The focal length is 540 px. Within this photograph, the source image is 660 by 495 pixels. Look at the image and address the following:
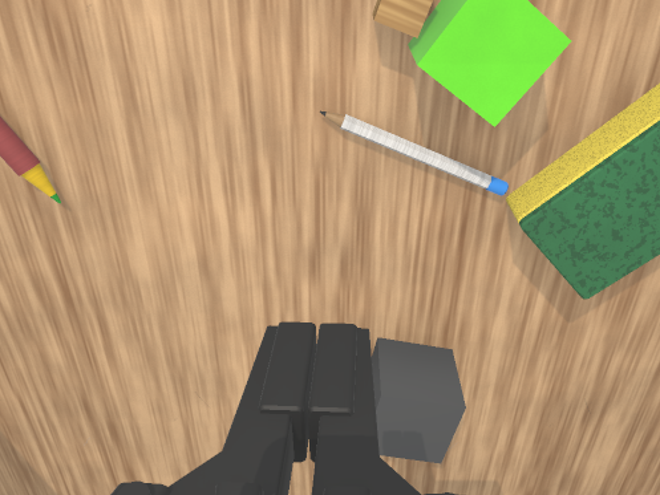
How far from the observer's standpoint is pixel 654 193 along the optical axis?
0.920 feet

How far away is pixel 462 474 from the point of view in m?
0.46

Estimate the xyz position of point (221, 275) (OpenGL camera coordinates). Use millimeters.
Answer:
(-72, -19, -362)

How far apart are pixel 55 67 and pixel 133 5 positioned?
0.06 m

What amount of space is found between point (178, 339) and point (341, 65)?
223mm

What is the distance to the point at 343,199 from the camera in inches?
13.02

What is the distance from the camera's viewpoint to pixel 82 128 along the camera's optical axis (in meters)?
0.31

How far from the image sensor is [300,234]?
13.54 inches

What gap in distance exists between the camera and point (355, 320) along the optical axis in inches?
14.87

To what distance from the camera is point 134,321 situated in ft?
1.26

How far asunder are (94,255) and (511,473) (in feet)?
1.23

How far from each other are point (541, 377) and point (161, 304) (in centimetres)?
28.1

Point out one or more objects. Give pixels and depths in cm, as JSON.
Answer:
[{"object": "block", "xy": [404, 3], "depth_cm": 25.3}, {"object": "cube", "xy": [486, 43], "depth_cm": 23.6}, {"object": "sponge", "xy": [635, 187], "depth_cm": 27.9}, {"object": "pencil", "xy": [417, 153], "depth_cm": 30.5}]

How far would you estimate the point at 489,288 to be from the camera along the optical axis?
360 mm

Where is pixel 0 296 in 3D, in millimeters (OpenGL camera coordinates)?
(-223, -34, -377)
